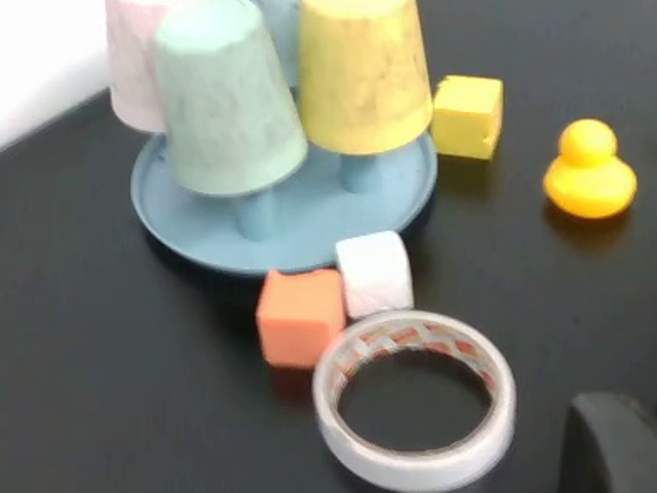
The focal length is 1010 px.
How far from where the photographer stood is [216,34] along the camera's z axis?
0.508 metres

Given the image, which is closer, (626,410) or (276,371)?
(626,410)

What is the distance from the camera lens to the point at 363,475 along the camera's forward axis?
47.6 centimetres

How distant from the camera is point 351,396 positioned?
511mm

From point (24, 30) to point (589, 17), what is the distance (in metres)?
0.413

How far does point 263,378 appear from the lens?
20.67 inches

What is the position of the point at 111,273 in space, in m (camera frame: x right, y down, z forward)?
(-0.128, 0.016, 0.595)

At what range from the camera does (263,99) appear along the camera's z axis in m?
0.532

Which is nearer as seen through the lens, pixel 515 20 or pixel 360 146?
pixel 360 146

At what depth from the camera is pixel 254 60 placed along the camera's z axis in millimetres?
518

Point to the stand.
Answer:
(183, 213)

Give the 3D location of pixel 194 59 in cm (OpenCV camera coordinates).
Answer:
(-6.7, -9.4, 50.4)

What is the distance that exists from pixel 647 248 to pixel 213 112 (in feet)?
0.825

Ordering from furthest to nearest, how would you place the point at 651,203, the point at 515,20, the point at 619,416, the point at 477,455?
the point at 515,20
the point at 651,203
the point at 477,455
the point at 619,416

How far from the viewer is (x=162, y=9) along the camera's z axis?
0.541m

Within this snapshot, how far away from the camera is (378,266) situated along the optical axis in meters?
0.540

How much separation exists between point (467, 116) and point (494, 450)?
0.239 m

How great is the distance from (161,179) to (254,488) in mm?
248
